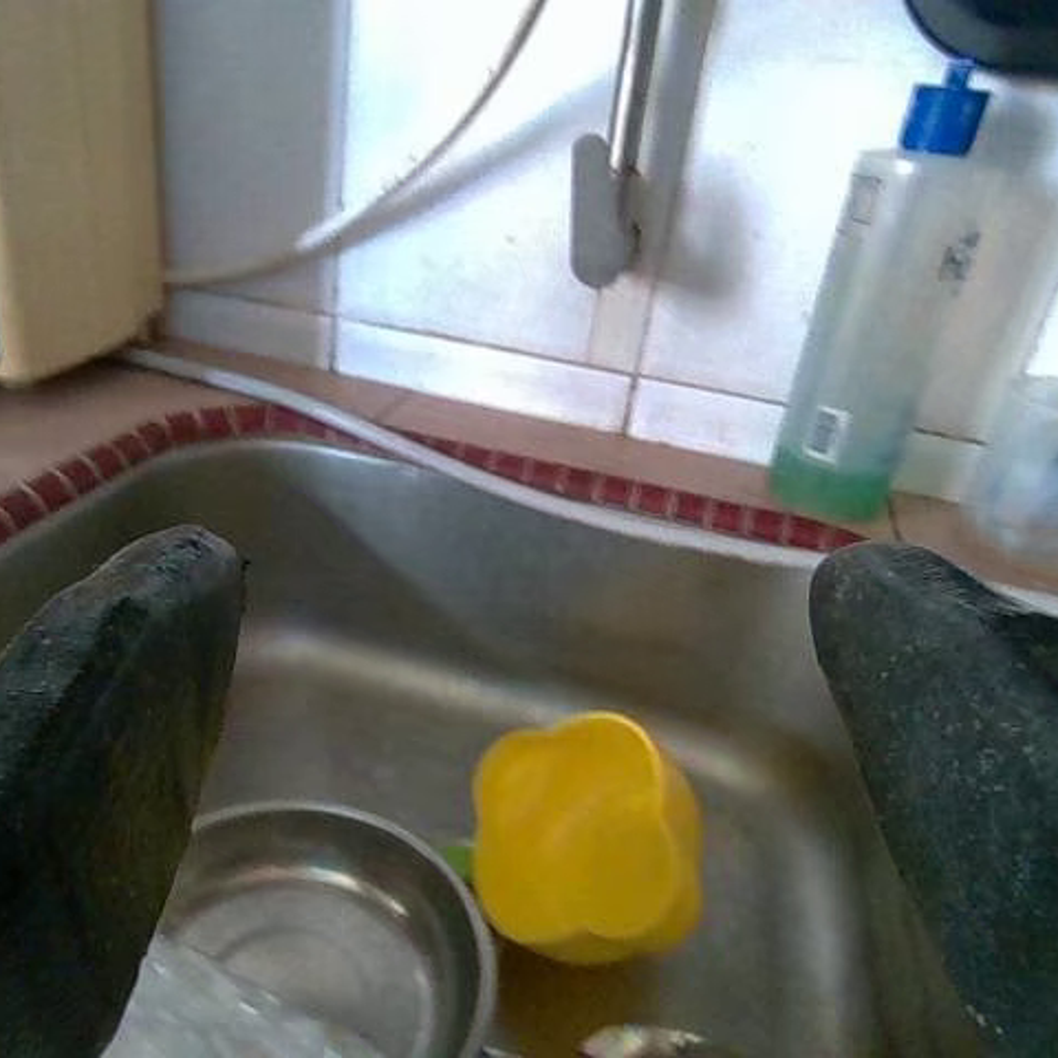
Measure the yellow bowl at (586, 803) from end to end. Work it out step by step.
Actual span ≈ 10.9 cm
Endpoints: (586, 715), (586, 964)
Span in the image = 964 - 715 = 249 px
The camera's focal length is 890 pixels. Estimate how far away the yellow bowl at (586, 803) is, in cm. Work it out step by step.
Depth = focal length × actual span / span in the image = 890 × 10.9 / 249 = 39.0 cm
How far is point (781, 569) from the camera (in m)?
0.43
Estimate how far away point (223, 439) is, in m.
0.49
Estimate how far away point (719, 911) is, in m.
0.41
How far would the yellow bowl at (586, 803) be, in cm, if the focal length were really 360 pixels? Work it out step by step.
Depth = focal length × actual span / span in the image = 360 × 10.9 / 249 = 15.8 cm
